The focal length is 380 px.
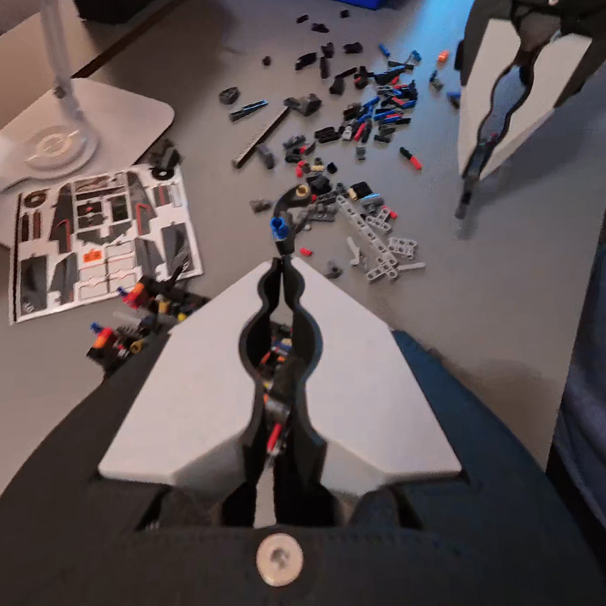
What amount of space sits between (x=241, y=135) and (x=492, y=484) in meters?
0.410

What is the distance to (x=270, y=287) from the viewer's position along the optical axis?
121mm

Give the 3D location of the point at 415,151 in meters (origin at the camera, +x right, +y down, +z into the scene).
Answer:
(0.115, -0.157, 0.392)

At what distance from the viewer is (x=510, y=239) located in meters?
0.342

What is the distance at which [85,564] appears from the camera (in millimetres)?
48

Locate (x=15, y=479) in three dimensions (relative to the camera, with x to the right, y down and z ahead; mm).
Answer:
(-48, 29, 60)

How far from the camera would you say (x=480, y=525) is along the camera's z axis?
2.30 inches

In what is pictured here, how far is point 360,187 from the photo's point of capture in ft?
1.190

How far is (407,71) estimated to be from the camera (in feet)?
1.492

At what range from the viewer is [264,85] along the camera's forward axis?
1.449ft

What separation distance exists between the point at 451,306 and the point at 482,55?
0.593ft

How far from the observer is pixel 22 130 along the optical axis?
0.394m

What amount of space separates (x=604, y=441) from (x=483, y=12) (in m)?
0.316

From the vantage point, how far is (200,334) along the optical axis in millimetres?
93

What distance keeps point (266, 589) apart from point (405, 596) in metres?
0.017

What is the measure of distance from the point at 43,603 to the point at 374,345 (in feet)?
0.240

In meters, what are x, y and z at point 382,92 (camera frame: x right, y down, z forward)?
(0.089, -0.240, 0.431)
